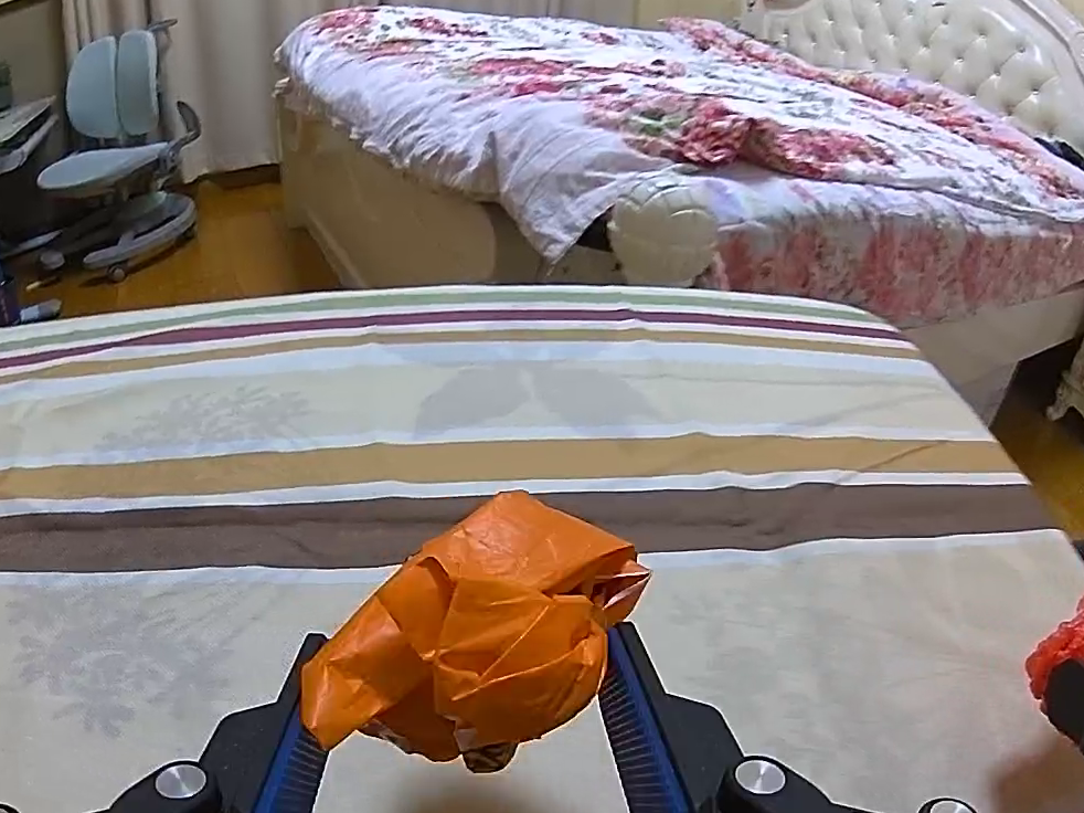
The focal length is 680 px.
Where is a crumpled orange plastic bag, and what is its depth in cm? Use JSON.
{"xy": [487, 630], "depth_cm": 9.4}
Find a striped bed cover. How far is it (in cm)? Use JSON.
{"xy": [128, 536], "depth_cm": 21.8}
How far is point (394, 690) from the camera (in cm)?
9.4
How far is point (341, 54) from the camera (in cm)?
126.3
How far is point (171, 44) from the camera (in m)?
1.996
